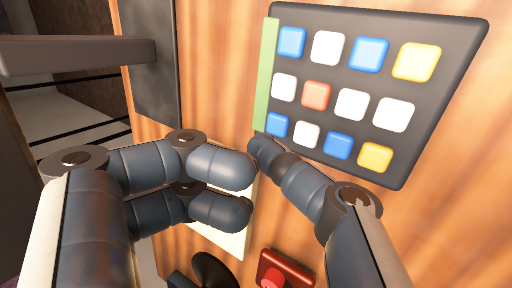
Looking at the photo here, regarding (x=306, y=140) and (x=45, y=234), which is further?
(x=306, y=140)

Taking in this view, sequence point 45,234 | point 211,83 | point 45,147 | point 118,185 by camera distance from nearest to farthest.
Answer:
1. point 45,234
2. point 118,185
3. point 211,83
4. point 45,147

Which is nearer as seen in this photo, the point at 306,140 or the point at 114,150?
the point at 114,150

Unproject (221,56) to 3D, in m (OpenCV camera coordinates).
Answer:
(-0.047, -0.119, 0.307)

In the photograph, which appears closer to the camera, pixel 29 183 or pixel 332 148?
pixel 332 148

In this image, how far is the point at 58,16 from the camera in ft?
6.250

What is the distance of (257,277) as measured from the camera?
0.414 metres

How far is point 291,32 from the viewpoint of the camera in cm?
21.5

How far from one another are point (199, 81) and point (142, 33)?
12.4cm

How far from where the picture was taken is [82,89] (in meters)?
2.171

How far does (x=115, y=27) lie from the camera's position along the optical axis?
39.9cm

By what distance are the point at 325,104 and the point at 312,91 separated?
18mm

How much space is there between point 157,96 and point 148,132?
107 millimetres

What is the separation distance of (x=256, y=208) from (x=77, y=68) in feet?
1.040

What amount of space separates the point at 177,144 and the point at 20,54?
0.271 m

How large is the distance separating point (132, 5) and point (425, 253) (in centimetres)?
52.3

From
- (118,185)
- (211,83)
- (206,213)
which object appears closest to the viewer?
(118,185)

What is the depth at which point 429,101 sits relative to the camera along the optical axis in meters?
0.188

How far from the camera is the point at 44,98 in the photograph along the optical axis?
2292mm

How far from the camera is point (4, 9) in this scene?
180.7 centimetres

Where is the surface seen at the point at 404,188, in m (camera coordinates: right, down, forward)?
(0.163, 0.049, 0.248)

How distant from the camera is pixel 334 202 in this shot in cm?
7.8

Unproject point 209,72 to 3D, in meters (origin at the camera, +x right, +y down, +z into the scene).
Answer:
(-0.068, -0.104, 0.328)
